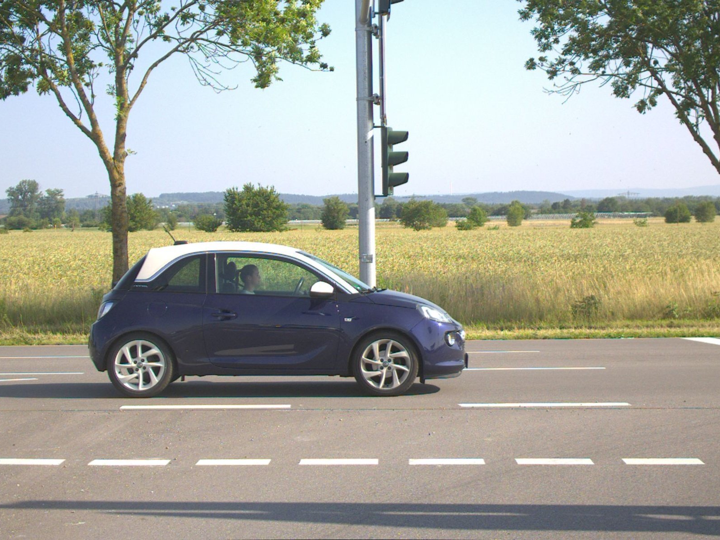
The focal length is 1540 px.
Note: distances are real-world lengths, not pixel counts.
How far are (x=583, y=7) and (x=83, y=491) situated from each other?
3086 centimetres

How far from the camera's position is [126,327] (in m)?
14.5

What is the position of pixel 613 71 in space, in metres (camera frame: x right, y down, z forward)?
(6.39, -4.97, 38.93)

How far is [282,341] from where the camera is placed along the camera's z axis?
14440mm

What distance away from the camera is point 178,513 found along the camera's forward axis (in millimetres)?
8355

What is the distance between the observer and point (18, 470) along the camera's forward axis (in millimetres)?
9928

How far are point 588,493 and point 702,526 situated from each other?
3.70ft

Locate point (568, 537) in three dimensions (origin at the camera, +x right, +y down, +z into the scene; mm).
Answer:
(1037, 1328, 7705)

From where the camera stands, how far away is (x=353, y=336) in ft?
47.8

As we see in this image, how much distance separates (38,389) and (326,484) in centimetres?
698

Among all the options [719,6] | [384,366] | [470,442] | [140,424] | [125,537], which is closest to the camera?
[125,537]

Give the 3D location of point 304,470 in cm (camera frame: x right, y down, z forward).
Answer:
(-35, 128, 986)

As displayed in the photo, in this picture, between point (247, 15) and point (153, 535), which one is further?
point (247, 15)

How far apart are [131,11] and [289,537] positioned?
27.8 m

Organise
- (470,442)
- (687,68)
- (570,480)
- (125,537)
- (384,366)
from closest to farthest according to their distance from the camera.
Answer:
(125,537) < (570,480) < (470,442) < (384,366) < (687,68)

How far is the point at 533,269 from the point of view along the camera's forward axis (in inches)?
1620

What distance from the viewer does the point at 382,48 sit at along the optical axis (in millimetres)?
25697

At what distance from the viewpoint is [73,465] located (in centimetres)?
1014

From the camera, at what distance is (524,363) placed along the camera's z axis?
18897mm

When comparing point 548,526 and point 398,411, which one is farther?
point 398,411

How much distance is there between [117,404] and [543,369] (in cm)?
580

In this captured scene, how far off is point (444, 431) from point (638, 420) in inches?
68.7

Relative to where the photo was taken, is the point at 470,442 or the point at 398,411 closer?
the point at 470,442
